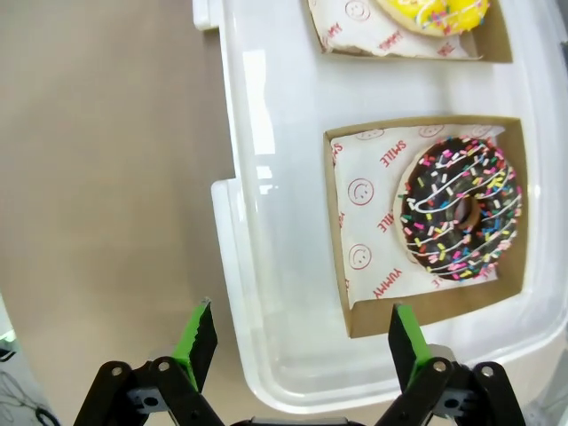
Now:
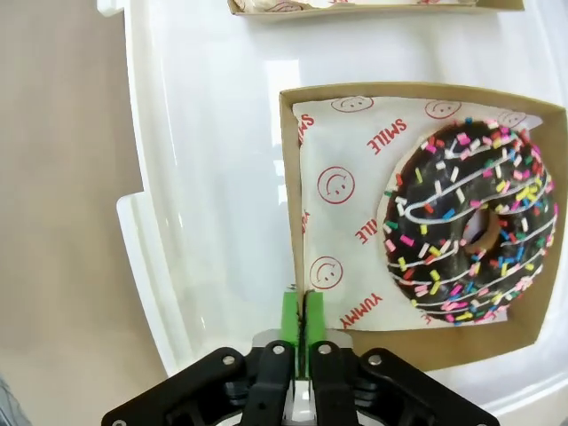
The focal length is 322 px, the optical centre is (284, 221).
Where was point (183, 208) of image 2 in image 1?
[260, 194]
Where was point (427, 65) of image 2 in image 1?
[440, 100]
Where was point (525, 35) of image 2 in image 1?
[511, 78]
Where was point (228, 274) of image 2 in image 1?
[291, 248]
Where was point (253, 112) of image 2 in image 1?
[319, 125]
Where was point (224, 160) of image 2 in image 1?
[295, 159]
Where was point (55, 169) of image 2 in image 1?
[130, 157]
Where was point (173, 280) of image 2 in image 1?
[251, 251]
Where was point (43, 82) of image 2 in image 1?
[119, 77]
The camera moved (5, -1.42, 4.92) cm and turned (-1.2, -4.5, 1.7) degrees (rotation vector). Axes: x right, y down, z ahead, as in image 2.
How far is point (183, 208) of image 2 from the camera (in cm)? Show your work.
Same point in image 1: (260, 194)
Lens distortion: small
Corrected for the turn = (260, 194) rotated by (1.2, 4.5, -1.7) degrees = (284, 188)
Shift in x = 284 - 183 = 101 px
Pixels from centre = 284 - 284 = 0 px
Depth = (focal length × move right - pixels from centre × move ahead) / shift = (322 × 5 - 0 × 4.92) / 101 = (1610 - 0) / 101 = 1610 / 101 = 15.9 cm
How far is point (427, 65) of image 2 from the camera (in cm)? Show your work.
Same point in image 1: (440, 100)
Lens distortion: too large to triangulate
Depth ≈ 13.3 cm
